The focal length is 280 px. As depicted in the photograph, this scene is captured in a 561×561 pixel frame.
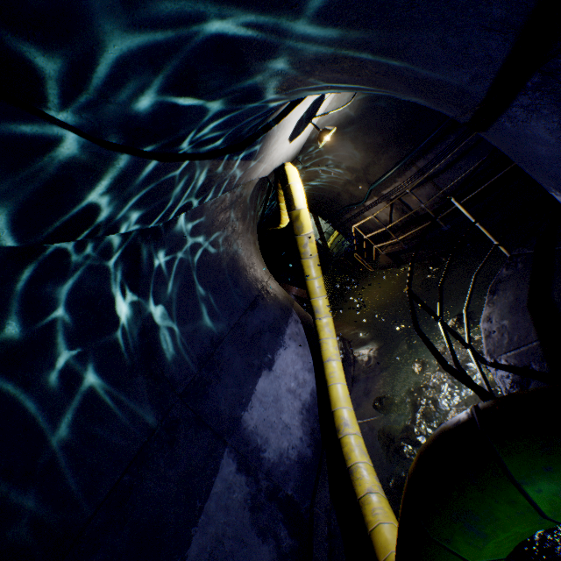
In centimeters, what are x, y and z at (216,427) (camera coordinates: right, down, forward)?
(-90, 206, 393)

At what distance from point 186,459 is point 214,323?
2026mm

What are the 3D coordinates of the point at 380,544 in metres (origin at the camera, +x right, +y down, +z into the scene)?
(1.05, 2.76, 2.93)

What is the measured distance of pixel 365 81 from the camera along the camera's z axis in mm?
1879

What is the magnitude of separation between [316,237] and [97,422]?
69.3 ft

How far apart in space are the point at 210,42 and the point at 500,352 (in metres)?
3.78

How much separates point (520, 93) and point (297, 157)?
21.6ft

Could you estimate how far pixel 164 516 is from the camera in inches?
110

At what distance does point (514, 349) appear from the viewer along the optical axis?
9.72 ft

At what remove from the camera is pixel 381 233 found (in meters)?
11.1

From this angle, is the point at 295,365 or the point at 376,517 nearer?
the point at 376,517

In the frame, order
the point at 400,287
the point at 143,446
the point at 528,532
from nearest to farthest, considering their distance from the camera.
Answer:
the point at 528,532
the point at 143,446
the point at 400,287

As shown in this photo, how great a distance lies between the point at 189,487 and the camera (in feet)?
10.3

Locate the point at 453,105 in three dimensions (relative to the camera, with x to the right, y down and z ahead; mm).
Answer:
(1134, -1146, 1838)

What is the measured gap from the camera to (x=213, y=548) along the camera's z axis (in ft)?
9.51

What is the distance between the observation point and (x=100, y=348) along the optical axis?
2.88 metres

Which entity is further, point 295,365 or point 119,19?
point 295,365

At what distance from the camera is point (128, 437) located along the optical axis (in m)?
2.95

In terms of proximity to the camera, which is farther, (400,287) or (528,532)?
(400,287)

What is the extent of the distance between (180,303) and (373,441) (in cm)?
390

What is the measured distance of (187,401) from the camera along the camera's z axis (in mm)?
3852

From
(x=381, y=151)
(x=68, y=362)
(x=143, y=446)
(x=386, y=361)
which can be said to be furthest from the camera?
(x=381, y=151)

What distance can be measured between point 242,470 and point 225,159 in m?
4.04
